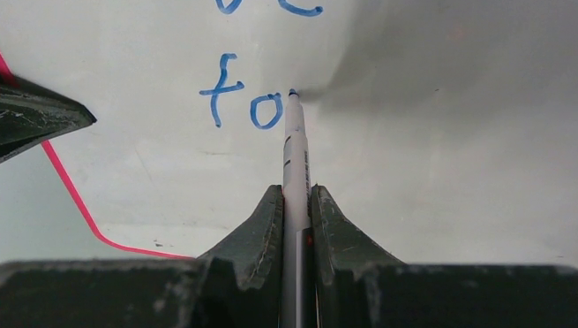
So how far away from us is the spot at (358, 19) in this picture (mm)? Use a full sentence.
The camera is separated from the spot at (358, 19) by 148 mm.
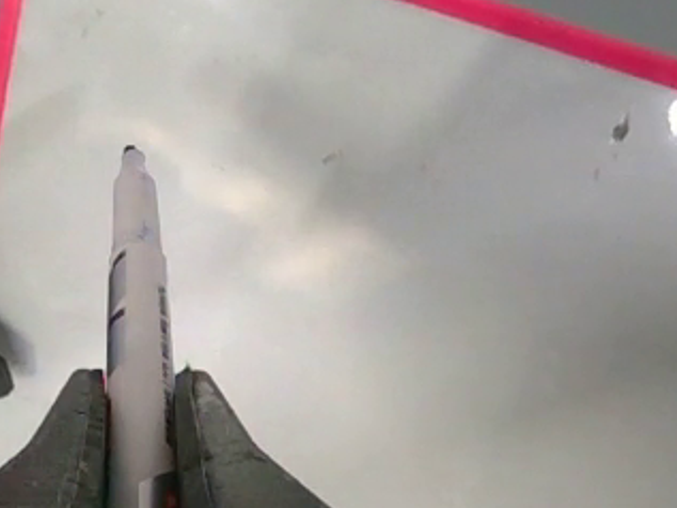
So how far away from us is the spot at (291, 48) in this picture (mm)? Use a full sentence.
The camera is separated from the spot at (291, 48) by 215 mm.
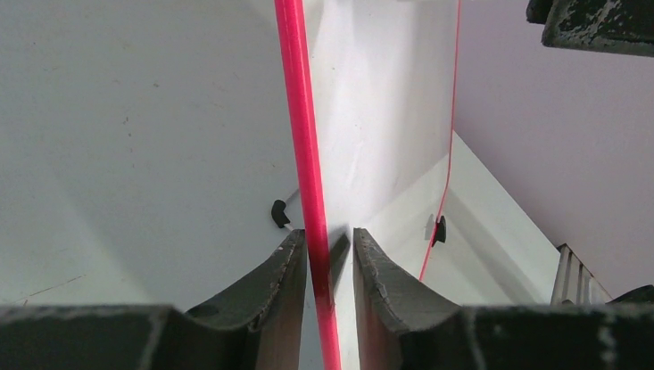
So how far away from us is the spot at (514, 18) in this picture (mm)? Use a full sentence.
The camera is separated from the spot at (514, 18) by 705 mm.
